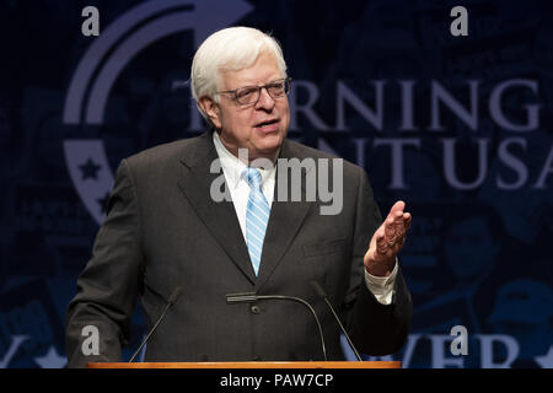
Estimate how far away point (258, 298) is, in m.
5.258
